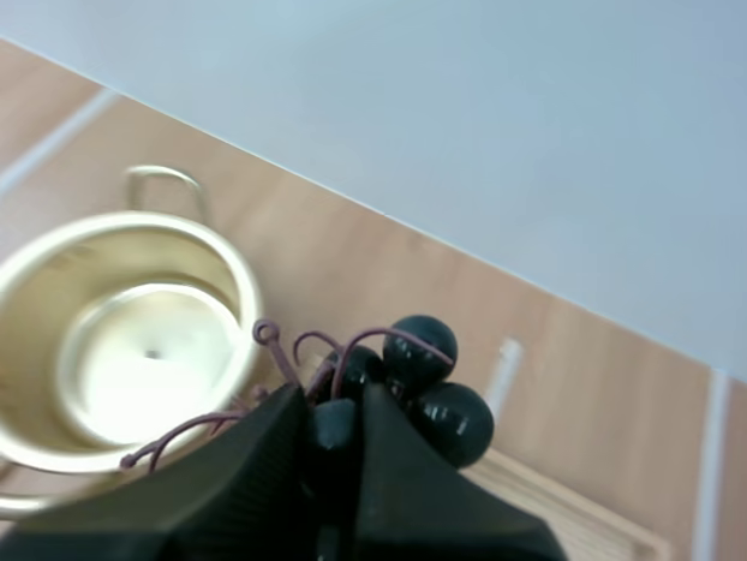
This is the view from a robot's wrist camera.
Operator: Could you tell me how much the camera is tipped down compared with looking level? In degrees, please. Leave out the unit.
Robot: 60
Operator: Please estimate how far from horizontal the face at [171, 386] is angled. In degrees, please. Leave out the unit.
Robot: 2
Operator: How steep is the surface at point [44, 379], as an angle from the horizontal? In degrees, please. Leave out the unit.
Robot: 29
